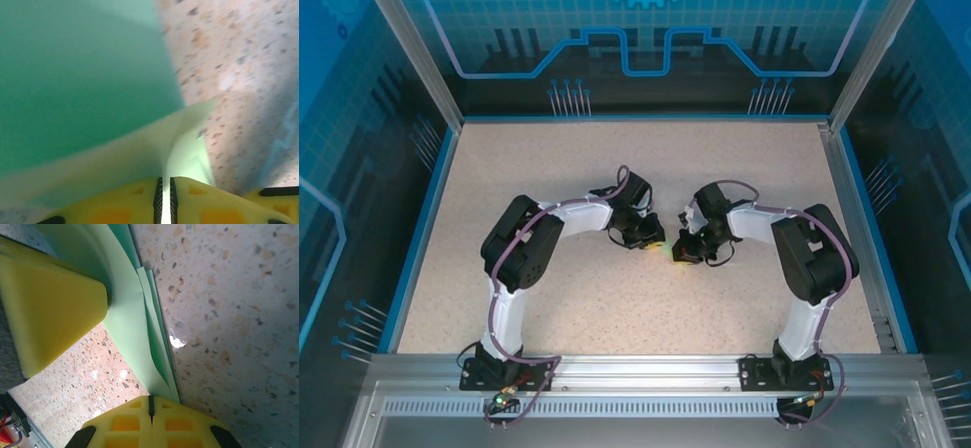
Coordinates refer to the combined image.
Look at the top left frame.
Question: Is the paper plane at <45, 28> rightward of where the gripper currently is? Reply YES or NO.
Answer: NO

